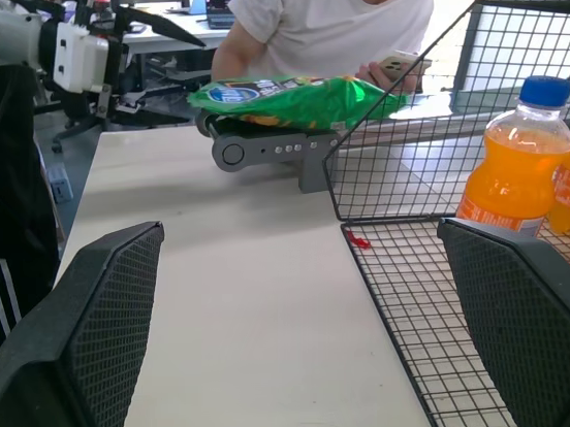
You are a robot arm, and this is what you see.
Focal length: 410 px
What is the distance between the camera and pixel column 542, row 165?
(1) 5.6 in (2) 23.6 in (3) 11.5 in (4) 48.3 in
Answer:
(3)
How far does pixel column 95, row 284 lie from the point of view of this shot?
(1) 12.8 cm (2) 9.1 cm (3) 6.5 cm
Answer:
(3)
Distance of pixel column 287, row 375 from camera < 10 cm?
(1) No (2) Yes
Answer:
(1)
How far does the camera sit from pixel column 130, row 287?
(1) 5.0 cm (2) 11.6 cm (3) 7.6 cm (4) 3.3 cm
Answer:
(3)
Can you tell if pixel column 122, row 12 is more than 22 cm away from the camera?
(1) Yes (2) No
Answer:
(1)
